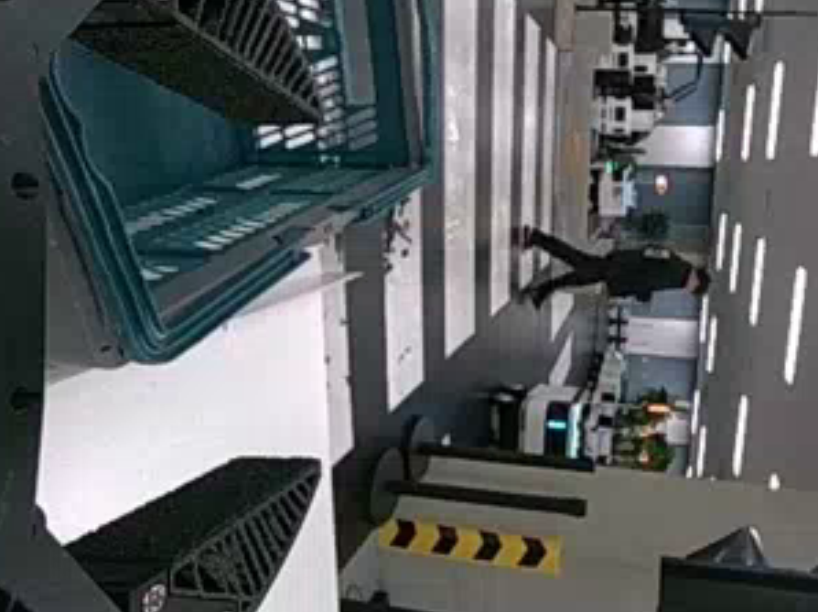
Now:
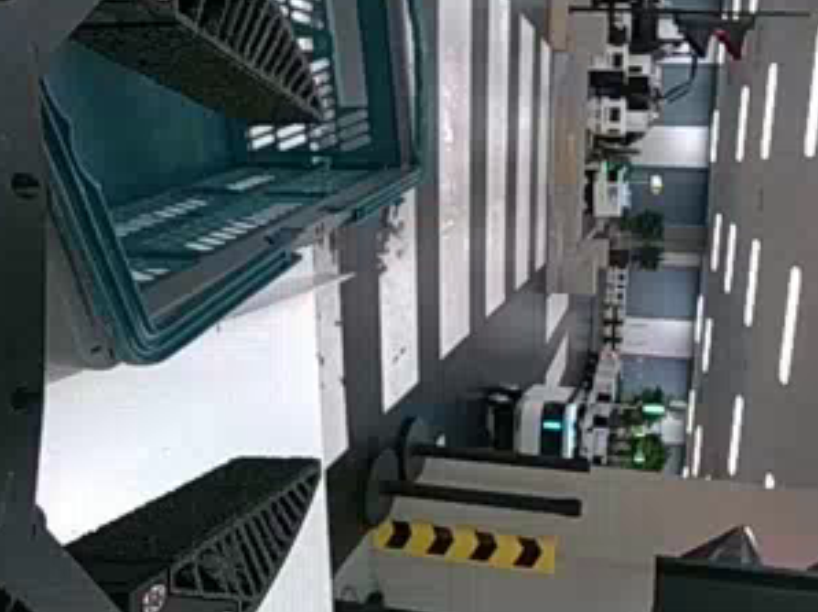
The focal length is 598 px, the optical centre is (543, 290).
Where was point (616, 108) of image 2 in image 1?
[621, 107]
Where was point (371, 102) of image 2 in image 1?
[379, 101]
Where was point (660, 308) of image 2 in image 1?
[664, 308]
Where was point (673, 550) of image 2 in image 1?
[679, 550]
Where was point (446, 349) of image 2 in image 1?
[450, 349]
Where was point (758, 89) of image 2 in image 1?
[764, 88]
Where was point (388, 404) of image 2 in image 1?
[393, 404]
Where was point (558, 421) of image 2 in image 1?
[563, 421]
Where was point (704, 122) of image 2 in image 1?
[709, 121]
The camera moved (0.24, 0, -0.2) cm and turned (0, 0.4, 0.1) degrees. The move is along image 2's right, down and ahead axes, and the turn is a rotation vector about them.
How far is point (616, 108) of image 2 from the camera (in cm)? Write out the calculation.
Match in image 1: (621, 107)
Lens distortion: small
With the camera's turn undone = (621, 107) rotated by (0, -0.4, -0.1) degrees = (616, 107)
Shift in y = 107 - 108 = -1 px, too small to triangulate
Depth: about 874.5 cm
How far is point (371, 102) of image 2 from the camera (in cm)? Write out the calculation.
Match in image 1: (379, 101)
Lens distortion: small
With the camera's turn undone = (379, 101) rotated by (0, -0.4, -0.1) degrees = (374, 101)
Shift in x = 374 - 371 = 3 px, too small to triangulate
Depth: about 43.5 cm
